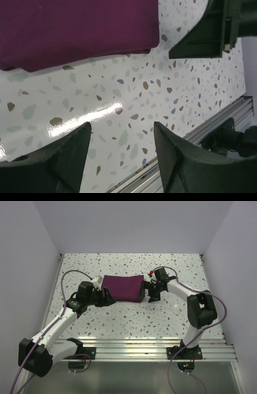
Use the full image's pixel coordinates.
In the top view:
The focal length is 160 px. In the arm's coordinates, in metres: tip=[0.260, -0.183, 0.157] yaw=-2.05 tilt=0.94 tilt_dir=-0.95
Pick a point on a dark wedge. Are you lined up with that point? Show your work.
Dark wedge: pixel (201, 32)
Where the gripper would land, going straight down: (80, 109)
Error right in the picture ≈ 0.144 m
Error up in the picture ≈ 0.121 m
Picture right, in the arm's axes = (cos(yaw), sin(yaw)) = (cos(-2.05), sin(-2.05)) = (-0.461, -0.887)
Picture up, in the arm's axes = (-sin(yaw), cos(yaw)) = (0.887, -0.461)
Move = error right · picture right + error up · picture up = 0.144 · (-0.461, -0.887) + 0.121 · (0.887, -0.461) = (0.041, -0.184) m
Target = tip + move = (0.260, -0.183) + (0.041, -0.184) = (0.301, -0.367) m
Length of the move = √(0.041² + (-0.184)²) = 0.189 m
Lined up (within 0.02 m)? 0.189 ≥ 0.02, so no
